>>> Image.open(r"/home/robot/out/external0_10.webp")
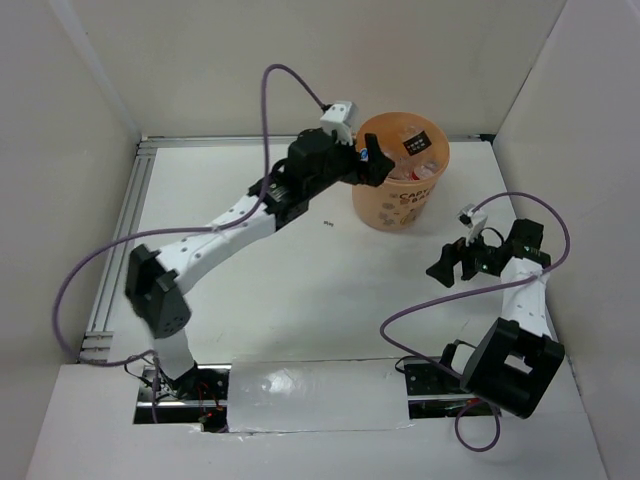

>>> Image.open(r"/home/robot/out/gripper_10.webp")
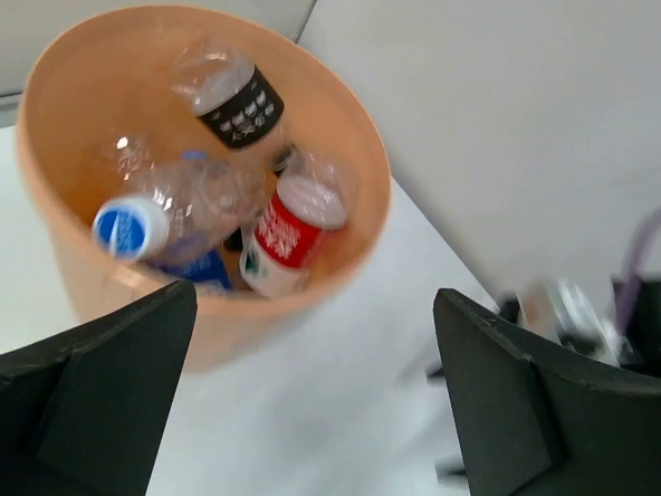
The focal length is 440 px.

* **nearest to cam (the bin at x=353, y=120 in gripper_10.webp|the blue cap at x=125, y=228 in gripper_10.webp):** blue cap
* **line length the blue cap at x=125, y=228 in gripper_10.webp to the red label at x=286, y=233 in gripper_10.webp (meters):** 0.149
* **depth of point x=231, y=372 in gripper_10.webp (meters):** 0.452
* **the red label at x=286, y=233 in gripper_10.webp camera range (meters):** 0.332
